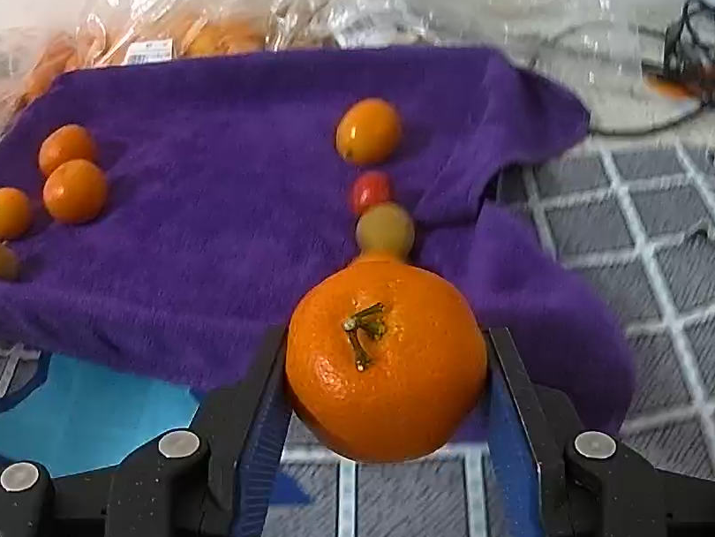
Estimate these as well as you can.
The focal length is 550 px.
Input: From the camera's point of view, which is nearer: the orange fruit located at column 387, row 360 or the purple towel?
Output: the orange fruit
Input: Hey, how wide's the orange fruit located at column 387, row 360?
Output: 0.038 m
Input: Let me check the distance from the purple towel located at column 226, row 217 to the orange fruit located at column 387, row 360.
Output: 0.195 m
